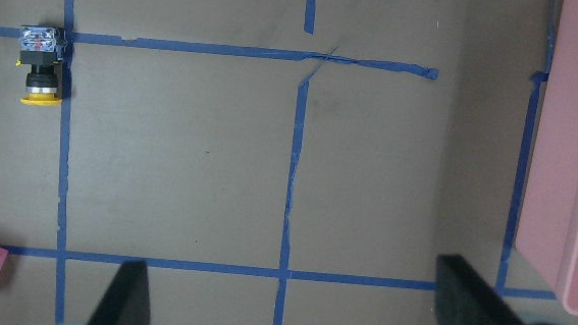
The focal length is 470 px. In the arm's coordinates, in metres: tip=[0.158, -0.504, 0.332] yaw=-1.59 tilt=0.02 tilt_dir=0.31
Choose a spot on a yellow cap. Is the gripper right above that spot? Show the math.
Yellow cap: at (35, 99)
Where the gripper would land: (271, 128)
Offset right in the image ≈ -0.229 m
Offset up in the image ≈ 0.037 m
Image right, in the arm's axes = (cos(yaw), sin(yaw)) = (cos(-1.59), sin(-1.59)) = (-0.019, -1.000)
Image up, in the arm's axes = (-sin(yaw), cos(yaw)) = (1.000, -0.019)
Move = offset right × image right + offset up × image up = -0.229 × (-0.019, -1.000) + 0.037 × (1.000, -0.019) = (0.041, 0.228) m
Target = tip + move = (0.158, -0.504) + (0.041, 0.228) = (0.199, -0.276) m
Distance to move = √(0.041² + 0.228²) = 0.232 m
Lined up (within 0.02 m)? 0.232 ≥ 0.02, so no
